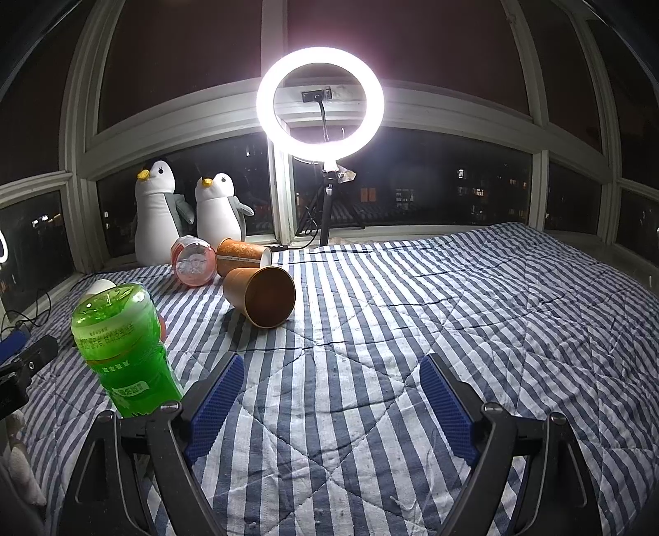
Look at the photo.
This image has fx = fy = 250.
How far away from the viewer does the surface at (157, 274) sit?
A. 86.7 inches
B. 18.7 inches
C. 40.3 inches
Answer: B. 18.7 inches
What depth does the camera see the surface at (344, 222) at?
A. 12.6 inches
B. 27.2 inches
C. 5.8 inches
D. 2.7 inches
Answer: B. 27.2 inches
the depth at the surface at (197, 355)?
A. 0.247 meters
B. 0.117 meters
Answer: A. 0.247 meters
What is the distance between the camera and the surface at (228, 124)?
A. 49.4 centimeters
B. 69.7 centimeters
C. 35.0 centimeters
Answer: A. 49.4 centimeters
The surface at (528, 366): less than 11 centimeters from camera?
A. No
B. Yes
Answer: A. No
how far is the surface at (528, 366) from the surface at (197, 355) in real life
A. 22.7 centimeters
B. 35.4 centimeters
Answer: B. 35.4 centimeters
